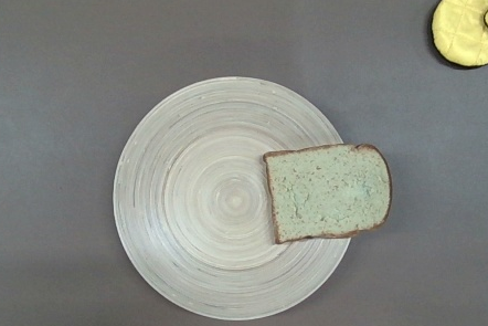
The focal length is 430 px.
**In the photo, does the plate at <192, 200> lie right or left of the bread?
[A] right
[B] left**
B

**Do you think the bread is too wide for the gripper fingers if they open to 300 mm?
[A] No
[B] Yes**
A

